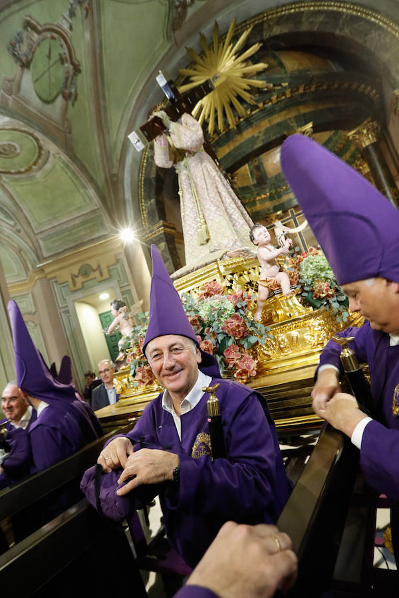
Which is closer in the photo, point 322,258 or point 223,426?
point 223,426

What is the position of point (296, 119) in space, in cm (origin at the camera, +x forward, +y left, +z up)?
(791, -236, 436)

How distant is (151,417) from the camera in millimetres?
1467

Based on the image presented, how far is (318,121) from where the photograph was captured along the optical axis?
7.73 metres

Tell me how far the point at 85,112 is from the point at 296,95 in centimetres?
515

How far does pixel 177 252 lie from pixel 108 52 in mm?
4735

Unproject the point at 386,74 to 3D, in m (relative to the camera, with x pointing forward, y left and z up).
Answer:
(5.11, -2.92, 3.52)

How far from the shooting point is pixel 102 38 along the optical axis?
720 centimetres

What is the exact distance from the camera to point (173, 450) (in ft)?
3.57

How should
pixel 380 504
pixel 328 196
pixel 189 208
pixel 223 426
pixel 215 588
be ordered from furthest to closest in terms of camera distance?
pixel 189 208
pixel 380 504
pixel 223 426
pixel 328 196
pixel 215 588

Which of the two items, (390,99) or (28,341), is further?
(390,99)

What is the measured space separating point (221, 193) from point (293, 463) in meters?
3.79

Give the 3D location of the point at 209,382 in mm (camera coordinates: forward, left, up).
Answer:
(1418, -42, -362)

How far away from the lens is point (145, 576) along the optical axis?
1.99 m

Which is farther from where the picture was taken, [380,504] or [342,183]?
[380,504]

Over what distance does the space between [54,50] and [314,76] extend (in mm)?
5732

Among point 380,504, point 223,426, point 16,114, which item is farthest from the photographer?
point 16,114

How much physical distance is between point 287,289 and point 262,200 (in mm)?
7222

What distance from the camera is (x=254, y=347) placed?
2.85 m

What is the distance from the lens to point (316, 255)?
127 inches

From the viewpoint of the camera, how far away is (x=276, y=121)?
8062mm

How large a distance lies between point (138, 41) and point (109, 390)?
746 centimetres

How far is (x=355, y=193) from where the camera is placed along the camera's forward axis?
0.91 m
